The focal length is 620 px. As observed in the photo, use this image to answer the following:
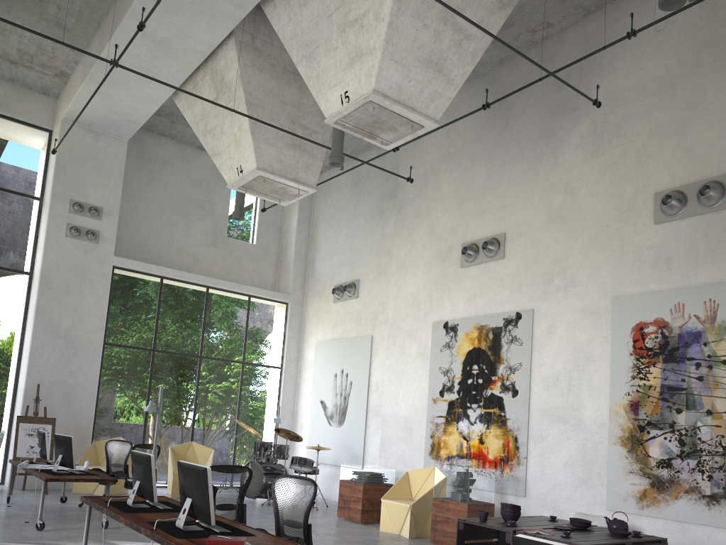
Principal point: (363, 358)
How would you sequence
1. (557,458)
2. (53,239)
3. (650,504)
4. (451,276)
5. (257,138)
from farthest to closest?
(53,239) → (451,276) → (257,138) → (557,458) → (650,504)

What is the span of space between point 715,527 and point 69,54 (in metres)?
13.7

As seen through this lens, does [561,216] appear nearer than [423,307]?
Yes

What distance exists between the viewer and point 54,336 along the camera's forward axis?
42.8 feet

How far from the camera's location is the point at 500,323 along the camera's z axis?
1065 cm

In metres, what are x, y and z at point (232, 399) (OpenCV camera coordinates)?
(-7.23, 2.24, 34.40)

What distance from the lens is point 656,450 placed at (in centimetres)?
824

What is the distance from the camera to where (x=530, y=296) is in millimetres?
10241

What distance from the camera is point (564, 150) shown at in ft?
33.1

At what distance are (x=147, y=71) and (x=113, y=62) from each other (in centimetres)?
284

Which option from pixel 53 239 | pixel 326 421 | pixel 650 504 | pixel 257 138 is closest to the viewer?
pixel 650 504

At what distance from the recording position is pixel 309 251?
17.0m

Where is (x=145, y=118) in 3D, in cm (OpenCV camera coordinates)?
(-455, -504, 1303)

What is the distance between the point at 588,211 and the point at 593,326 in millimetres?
1798

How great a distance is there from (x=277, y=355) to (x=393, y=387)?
24677 mm

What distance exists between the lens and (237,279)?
16.5 m

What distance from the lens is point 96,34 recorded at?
37.4 feet

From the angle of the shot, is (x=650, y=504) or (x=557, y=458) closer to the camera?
(x=650, y=504)

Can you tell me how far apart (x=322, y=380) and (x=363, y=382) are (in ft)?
5.59

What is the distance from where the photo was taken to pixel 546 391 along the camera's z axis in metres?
9.75

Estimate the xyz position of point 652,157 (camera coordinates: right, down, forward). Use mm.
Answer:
(4113, -2857, 8845)

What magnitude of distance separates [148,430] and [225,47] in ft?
89.8

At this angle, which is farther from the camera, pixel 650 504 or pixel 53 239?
pixel 53 239
